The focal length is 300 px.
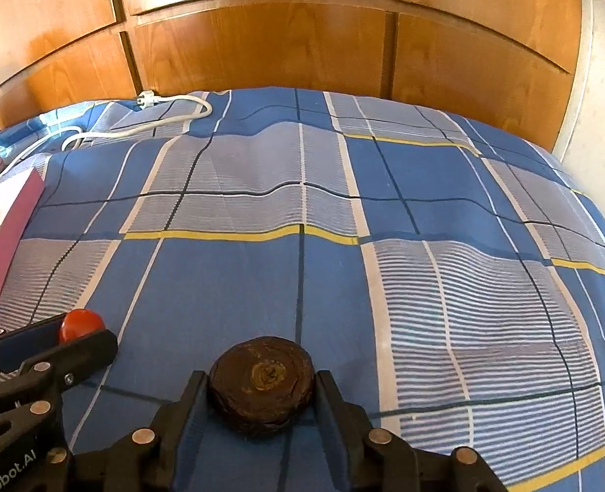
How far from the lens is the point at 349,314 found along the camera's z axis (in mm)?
144

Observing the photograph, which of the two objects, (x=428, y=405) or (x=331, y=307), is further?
(x=331, y=307)

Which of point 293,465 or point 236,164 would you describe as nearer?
point 293,465

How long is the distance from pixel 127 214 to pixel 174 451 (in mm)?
195

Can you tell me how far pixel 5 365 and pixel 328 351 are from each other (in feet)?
0.510

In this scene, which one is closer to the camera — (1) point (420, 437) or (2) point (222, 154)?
(1) point (420, 437)

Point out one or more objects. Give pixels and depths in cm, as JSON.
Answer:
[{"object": "bedspread", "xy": [414, 274], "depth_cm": 16.7}, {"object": "tray", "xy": [8, 249], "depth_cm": 16.3}, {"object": "tomato", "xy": [81, 325], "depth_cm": 11.2}, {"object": "dark brown round fruit", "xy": [260, 384], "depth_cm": 10.0}]

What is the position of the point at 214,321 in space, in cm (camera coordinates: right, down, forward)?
(-4.2, 3.6, 13.9)

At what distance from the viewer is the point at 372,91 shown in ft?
1.367

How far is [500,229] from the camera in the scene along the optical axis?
20.7cm

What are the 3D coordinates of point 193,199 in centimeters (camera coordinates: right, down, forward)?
(-8.0, -3.7, 21.5)

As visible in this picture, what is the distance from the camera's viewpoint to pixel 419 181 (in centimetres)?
24.2

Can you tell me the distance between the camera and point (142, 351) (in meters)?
0.124

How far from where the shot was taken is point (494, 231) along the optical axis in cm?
20.4

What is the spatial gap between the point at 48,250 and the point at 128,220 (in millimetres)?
75

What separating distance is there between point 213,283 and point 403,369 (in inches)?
4.17

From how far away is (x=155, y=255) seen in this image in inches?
6.83

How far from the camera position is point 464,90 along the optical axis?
1.289ft
